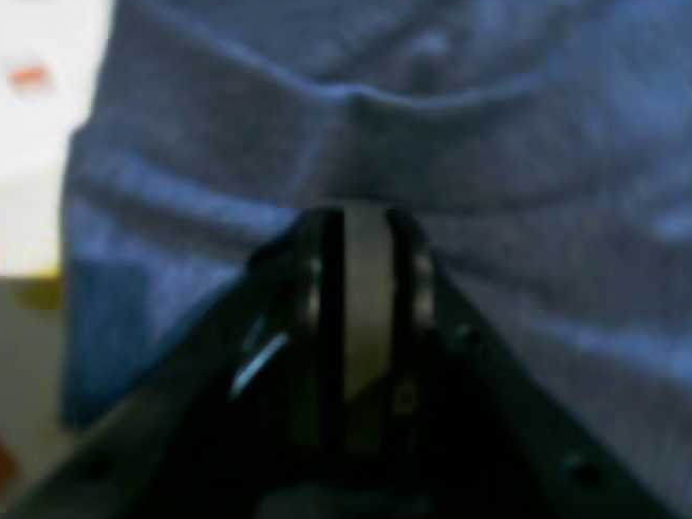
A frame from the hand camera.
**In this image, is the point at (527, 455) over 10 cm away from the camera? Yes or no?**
no

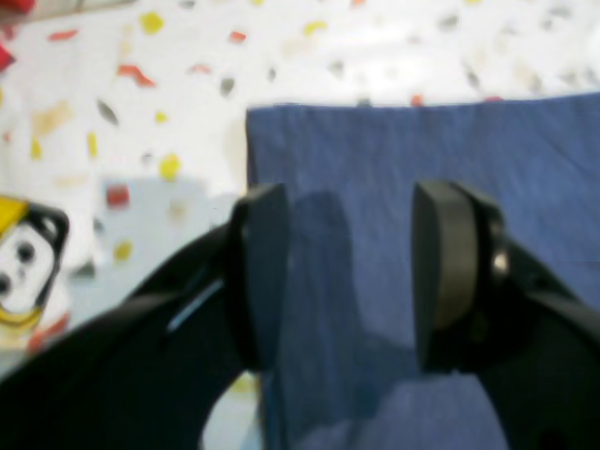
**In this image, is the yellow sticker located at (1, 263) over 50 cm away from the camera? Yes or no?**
no

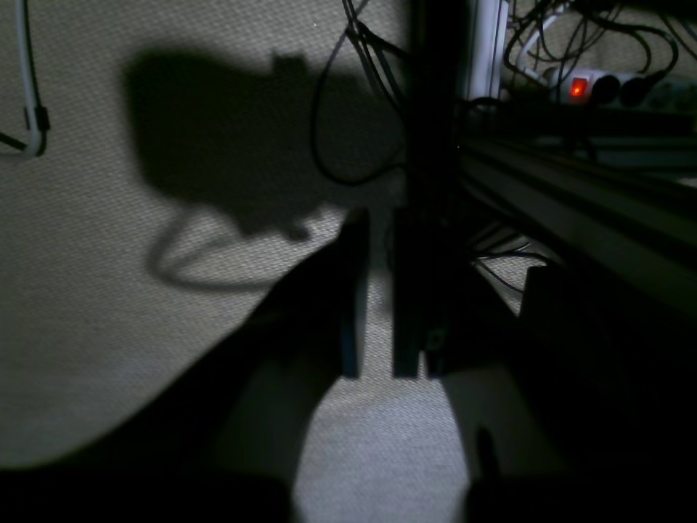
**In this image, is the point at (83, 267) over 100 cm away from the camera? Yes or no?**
no

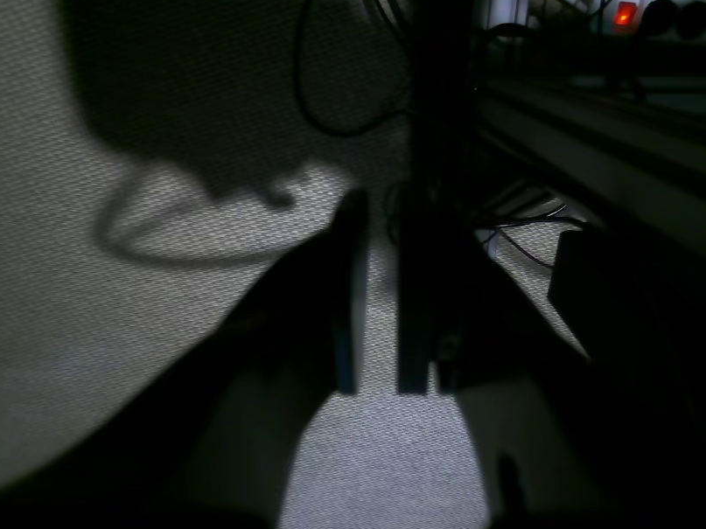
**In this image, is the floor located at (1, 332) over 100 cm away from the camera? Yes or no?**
no

